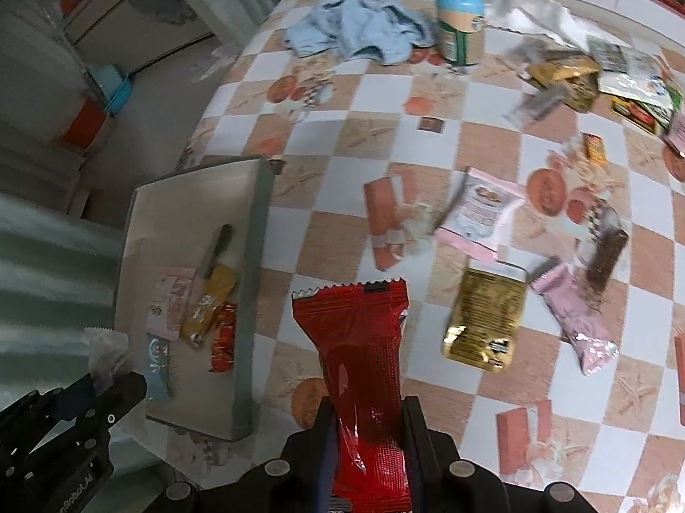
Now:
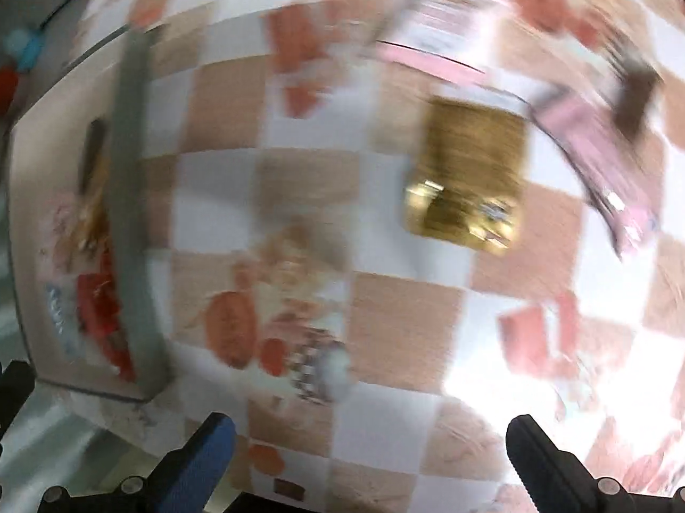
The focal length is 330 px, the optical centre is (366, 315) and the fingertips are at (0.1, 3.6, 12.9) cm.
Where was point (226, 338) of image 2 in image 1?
[308, 409]
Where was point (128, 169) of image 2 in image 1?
[252, 274]
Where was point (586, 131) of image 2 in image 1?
[563, 290]
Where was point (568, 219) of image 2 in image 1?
[547, 351]
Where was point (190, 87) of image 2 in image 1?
[305, 225]
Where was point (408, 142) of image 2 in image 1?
[448, 297]
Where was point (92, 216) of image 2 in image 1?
[219, 302]
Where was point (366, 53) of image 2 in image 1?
[429, 233]
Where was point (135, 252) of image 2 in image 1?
[248, 335]
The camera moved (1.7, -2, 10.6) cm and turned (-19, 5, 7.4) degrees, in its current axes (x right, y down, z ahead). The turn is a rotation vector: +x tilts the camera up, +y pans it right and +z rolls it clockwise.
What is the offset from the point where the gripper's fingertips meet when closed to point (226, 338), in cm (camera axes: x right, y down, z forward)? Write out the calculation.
In image 1: (308, 409)
Lens distortion: too large to triangulate
Estimated depth ≈ 21.7 cm
Right of the camera ≈ -9.9 cm
Down from the camera ≈ 1.6 cm
Offset = (right, down, depth) - fingertips = (-9.9, 1.6, 21.7) - (0.1, 3.6, 12.9) = (-10.0, -2.0, 8.8) cm
Between the fingers? no
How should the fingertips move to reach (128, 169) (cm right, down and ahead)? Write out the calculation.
In image 1: (252, 274)
Lens distortion: too large to triangulate
Estimated depth ≈ 17.4 cm
Right of the camera ≈ -17.3 cm
Down from the camera ≈ -10.6 cm
Offset = (right, down, depth) - fingertips = (-17.3, -10.6, 17.4) - (0.1, 3.6, 12.9) = (-17.4, -14.2, 4.5) cm
Between the fingers? no
